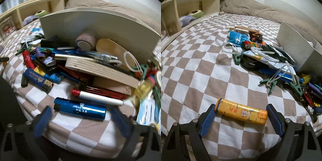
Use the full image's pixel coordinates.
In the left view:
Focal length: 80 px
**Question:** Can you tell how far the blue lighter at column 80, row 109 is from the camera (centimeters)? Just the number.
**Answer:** 10.3

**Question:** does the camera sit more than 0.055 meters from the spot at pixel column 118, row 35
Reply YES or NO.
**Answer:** YES

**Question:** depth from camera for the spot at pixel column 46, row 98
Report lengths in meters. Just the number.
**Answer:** 0.125

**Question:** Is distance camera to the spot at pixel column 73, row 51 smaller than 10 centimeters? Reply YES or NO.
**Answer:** NO

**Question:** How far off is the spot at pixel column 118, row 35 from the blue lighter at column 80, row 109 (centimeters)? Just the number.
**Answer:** 15.5

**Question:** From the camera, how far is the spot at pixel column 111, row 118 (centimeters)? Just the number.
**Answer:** 9.9

